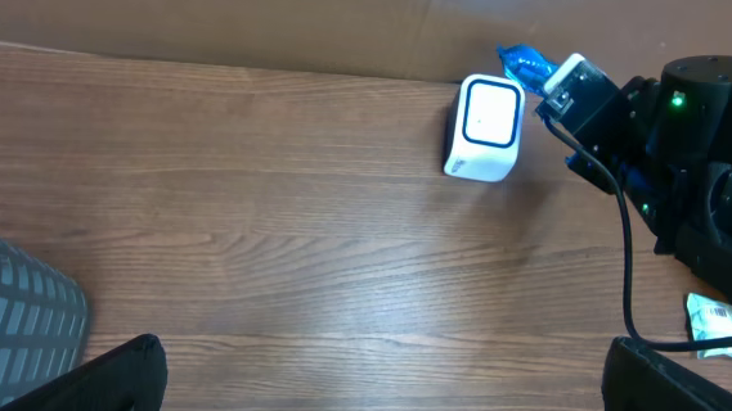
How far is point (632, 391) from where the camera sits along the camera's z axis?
7.9 cm

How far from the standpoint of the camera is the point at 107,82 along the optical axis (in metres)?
0.588

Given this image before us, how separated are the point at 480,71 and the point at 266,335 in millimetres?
480

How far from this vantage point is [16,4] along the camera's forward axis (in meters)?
0.541

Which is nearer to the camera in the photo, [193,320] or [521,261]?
[193,320]

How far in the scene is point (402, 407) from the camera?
488 millimetres

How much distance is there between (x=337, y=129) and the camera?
60.1 centimetres

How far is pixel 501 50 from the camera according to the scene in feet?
1.630

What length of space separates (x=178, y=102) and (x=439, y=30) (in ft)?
1.216

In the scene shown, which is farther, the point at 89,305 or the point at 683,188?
the point at 89,305

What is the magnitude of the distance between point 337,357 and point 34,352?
290 mm

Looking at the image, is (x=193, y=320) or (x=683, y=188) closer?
(x=683, y=188)

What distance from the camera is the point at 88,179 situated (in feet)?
1.772

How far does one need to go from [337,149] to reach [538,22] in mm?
315

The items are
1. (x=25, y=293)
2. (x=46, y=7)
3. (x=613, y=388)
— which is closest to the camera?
(x=613, y=388)

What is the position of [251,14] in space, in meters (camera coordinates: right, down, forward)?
(-0.146, -0.244, 0.541)

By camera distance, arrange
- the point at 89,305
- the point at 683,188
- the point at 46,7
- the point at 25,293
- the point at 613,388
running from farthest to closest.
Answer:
the point at 46,7
the point at 89,305
the point at 25,293
the point at 683,188
the point at 613,388

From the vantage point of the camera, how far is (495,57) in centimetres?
59.9

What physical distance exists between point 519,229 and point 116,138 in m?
0.559

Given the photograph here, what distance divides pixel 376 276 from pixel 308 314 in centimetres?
9.7

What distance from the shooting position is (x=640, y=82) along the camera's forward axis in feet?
1.164

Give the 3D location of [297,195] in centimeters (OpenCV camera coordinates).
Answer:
(-9.0, -1.3, 56.2)

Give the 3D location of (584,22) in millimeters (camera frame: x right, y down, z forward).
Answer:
(286, -240, 534)
